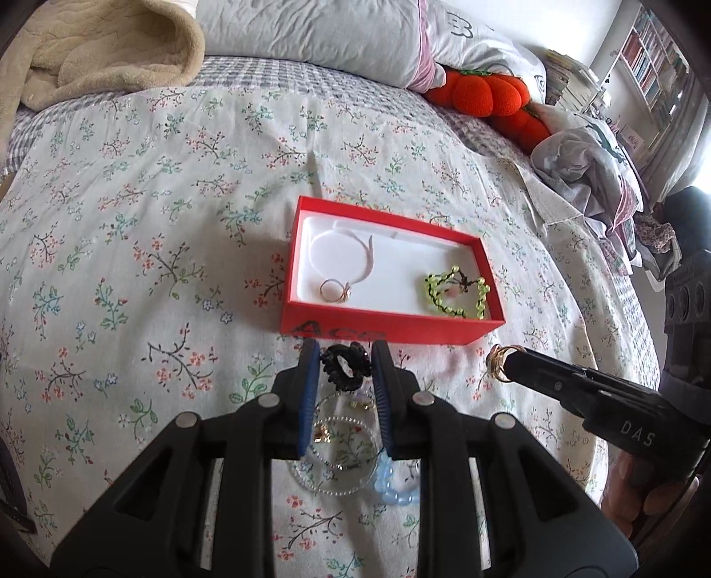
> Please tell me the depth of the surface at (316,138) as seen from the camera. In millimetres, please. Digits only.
347
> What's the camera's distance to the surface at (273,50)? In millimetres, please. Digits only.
442
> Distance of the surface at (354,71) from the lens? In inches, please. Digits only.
21.0
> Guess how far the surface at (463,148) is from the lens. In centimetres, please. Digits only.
45.3
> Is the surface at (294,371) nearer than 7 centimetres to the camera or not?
No
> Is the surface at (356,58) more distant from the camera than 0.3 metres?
Yes
